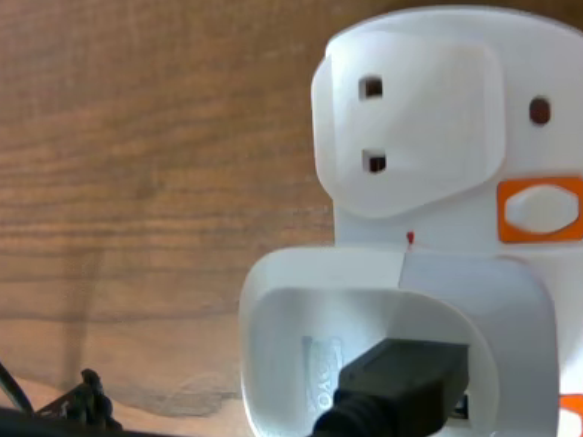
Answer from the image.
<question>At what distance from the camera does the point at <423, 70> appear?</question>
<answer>That's 11.5 cm.</answer>
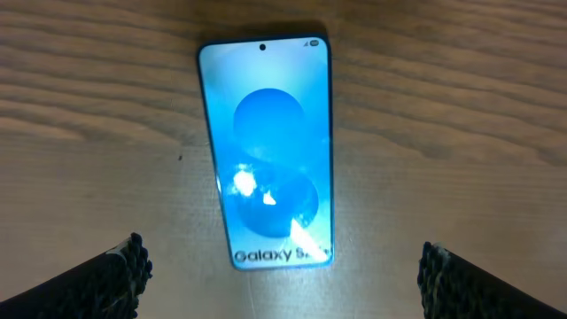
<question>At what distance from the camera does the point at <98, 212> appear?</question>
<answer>That's 19.8 cm.</answer>
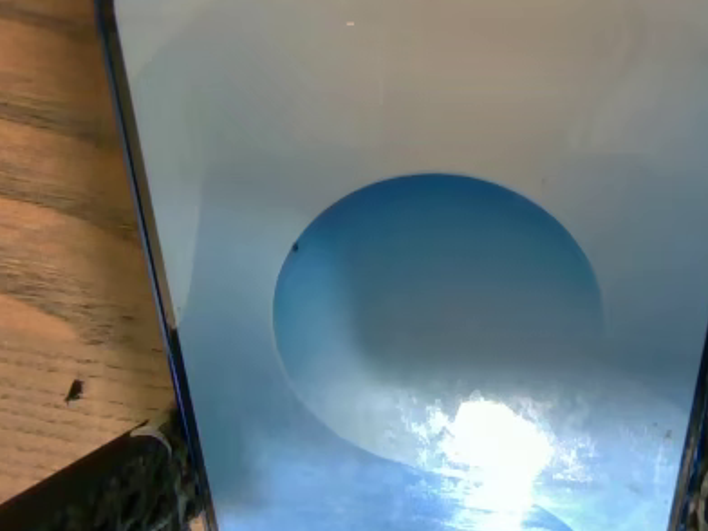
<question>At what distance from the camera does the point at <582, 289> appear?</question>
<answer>That's 7.5 cm.</answer>
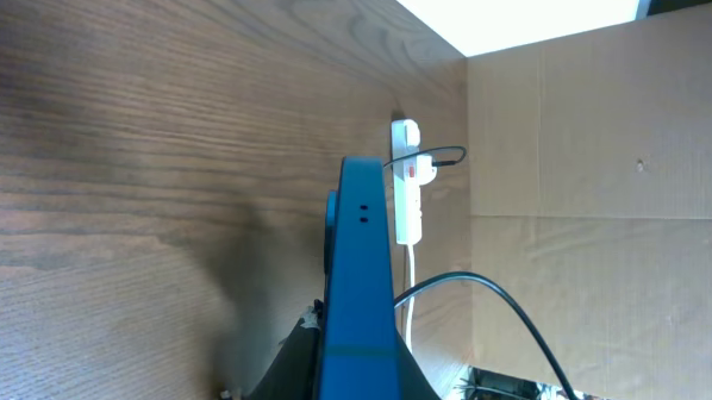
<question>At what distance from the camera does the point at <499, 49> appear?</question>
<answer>That's 94.0 cm.</answer>
